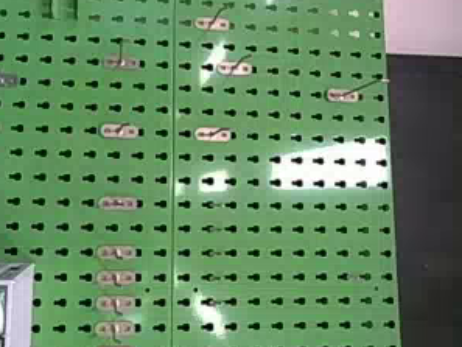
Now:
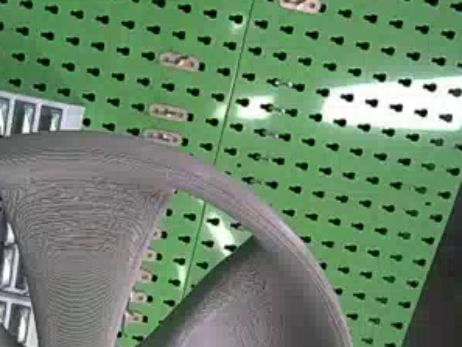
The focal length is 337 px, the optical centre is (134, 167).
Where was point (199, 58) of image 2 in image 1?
[136, 196]
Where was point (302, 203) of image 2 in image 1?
[264, 313]
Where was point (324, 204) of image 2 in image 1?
[285, 310]
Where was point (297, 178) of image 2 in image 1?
[253, 290]
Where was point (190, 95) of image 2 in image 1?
[134, 232]
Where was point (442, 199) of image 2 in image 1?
[387, 282]
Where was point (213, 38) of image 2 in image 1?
[145, 176]
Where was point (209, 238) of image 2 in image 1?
out of view
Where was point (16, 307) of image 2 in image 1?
out of view
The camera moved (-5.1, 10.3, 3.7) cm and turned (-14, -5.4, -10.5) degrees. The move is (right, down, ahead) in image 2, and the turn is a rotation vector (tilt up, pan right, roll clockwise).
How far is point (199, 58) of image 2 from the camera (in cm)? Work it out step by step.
Same point in image 1: (136, 196)
Lens distortion: small
Without the rotation = (136, 196) rotated by (14, 5.4, 10.5) degrees = (170, 116)
Shift in y = 116 - 58 = 58 px
Pixels from centre = 116 - 167 = -51 px
Depth = (focal length * move down - pixels from centre * move ahead) / shift = (337 * 10.3 - (-51) * 3.7) / 58 = (3471.1 - (-188.7)) / 58 = 3659.8 / 58 = 63.1 cm
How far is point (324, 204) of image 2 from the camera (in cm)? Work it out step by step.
Same point in image 1: (285, 310)
Lens distortion: small
Without the rotation = (285, 310) rotated by (14, 5.4, 10.5) degrees = (290, 251)
Shift in y = 251 - 204 = 47 px
Pixels from centre = 251 - 167 = 84 px
Depth = (focal length * move down - pixels from centre * move ahead) / shift = (337 * 10.3 - 84 * 3.7) / 47 = (3471.1 - 310.8) / 47 = 3160.3 / 47 = 67.2 cm
